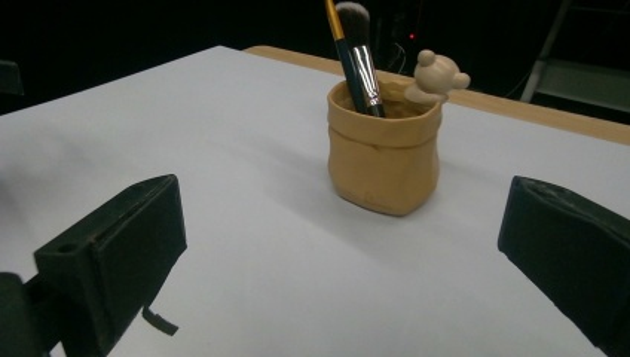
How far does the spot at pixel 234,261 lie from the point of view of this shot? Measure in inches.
8.3 inches.
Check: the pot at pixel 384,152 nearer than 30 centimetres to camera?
Yes.
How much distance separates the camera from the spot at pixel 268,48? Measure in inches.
25.6 inches.
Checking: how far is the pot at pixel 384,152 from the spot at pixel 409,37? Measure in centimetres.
192.5 centimetres.
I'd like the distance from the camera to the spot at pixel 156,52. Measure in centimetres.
111.7 centimetres.
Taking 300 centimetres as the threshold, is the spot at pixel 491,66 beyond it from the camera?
No.
